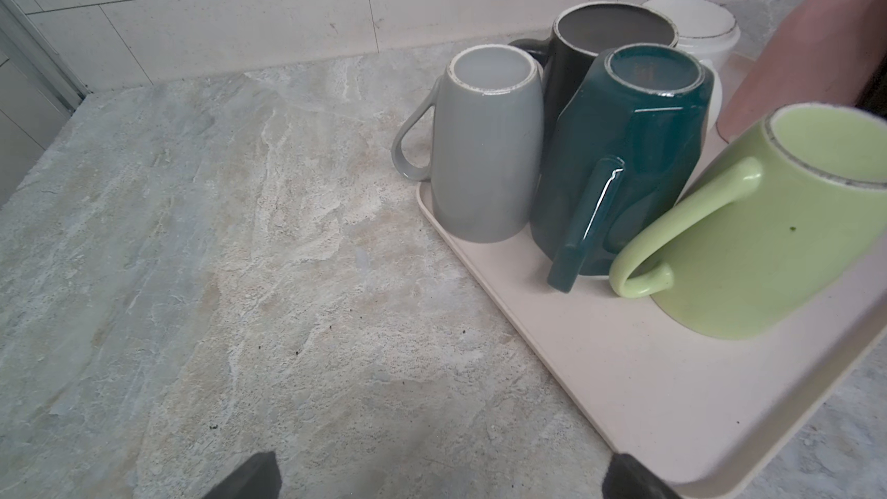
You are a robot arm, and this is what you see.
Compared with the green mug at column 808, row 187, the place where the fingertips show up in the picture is lower.
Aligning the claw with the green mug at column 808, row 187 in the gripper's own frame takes 0.155 m to the right and 0.053 m up.
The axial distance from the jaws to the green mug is 0.080 m.
